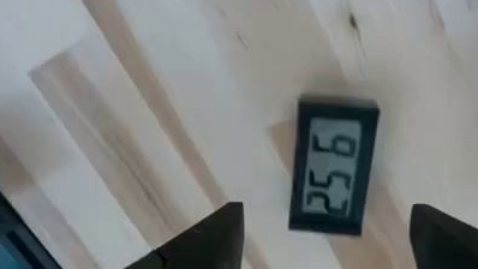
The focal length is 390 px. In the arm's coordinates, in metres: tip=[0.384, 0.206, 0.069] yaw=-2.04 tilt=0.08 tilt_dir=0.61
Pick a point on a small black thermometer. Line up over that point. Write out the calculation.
Small black thermometer: pixel (335, 180)
Spot straight below the gripper: (327, 148)
Error right in the image ≈ 0.004 m
Error up in the image ≈ -0.015 m
Image right, in the arm's axes = (cos(yaw), sin(yaw)) = (cos(-2.04), sin(-2.04)) = (-0.452, -0.892)
Image up, in the arm's axes = (-sin(yaw), cos(yaw)) = (0.892, -0.452)
Move = error right × image right + error up × image up = 0.004 × (-0.452, -0.892) + (-0.015) × (0.892, -0.452) = (-0.015, 0.003) m
Goal = tip + move = (0.384, 0.206) + (-0.015, 0.003) = (0.369, 0.209) m
Distance to move = √((-0.015)² + 0.003²) = 0.015 m
Lined up to begin with (within 0.02 m)? 0.015 < 0.02, so yes
